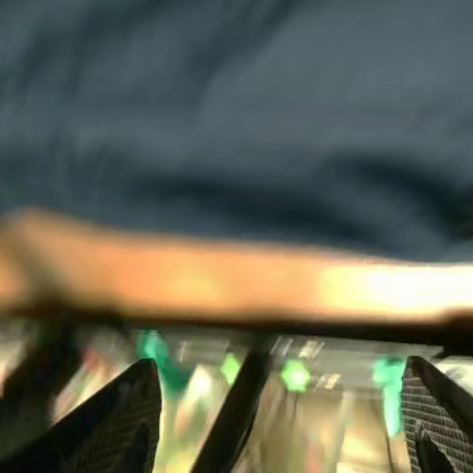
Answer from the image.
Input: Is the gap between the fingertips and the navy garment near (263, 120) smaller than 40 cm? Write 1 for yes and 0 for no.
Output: 1
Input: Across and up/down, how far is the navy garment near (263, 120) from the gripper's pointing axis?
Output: 0.9 cm left and 3.1 cm up
